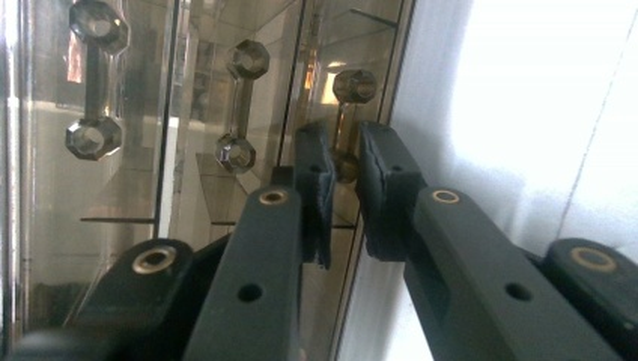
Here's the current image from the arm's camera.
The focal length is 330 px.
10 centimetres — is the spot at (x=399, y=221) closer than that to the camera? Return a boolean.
true
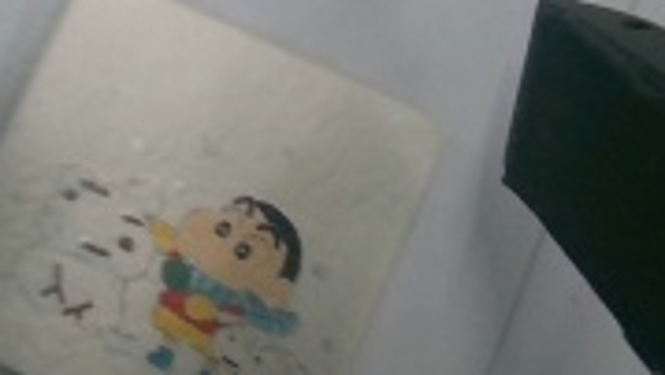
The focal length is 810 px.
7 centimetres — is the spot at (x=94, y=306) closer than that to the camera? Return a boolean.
false
